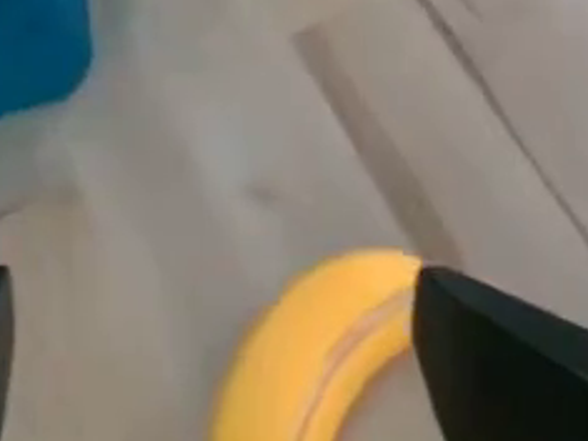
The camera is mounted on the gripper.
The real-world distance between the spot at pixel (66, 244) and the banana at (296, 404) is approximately 3.9 inches.
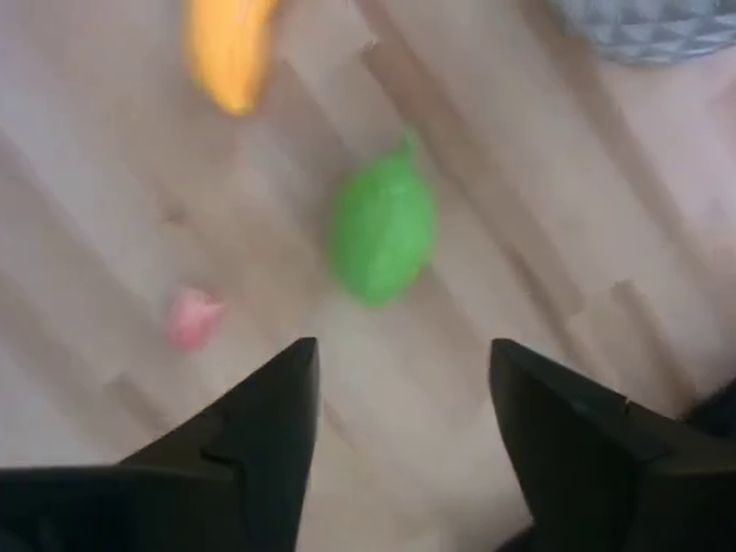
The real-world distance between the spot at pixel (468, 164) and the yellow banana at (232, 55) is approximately 5.0 inches.
